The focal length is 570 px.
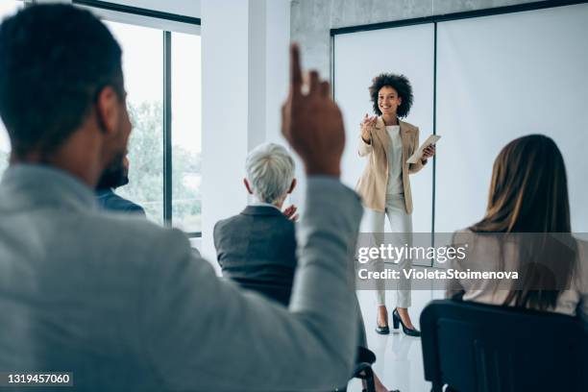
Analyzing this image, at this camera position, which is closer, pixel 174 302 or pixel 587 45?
pixel 174 302

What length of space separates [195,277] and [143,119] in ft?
18.0

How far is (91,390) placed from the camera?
1.57 feet

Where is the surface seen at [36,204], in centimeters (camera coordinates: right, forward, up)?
(-22, 48, -1)

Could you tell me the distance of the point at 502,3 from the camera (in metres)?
4.59

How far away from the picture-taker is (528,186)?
161 cm

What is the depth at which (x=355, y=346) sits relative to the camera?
1.76ft

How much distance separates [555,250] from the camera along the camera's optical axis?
62.2 inches

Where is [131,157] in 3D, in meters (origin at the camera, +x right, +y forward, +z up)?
(-1.63, 5.69, 0.39)

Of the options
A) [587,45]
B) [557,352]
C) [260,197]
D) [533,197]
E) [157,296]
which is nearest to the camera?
[157,296]

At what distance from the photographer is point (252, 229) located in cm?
180

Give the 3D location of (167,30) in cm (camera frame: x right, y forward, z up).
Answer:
(-125, 561, 164)

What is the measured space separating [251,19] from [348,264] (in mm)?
3591

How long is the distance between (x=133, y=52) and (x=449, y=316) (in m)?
4.85

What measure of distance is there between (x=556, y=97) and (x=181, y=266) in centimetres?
449

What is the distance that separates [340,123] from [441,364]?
117 cm

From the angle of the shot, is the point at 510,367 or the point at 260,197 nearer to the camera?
the point at 510,367

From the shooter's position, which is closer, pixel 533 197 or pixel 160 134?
pixel 533 197

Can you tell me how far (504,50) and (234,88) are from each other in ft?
7.42

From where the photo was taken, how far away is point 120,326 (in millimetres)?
446

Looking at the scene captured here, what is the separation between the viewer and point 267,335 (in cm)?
48

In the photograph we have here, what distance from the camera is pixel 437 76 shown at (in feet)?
16.4

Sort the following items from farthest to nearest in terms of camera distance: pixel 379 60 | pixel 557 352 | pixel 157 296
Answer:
1. pixel 379 60
2. pixel 557 352
3. pixel 157 296
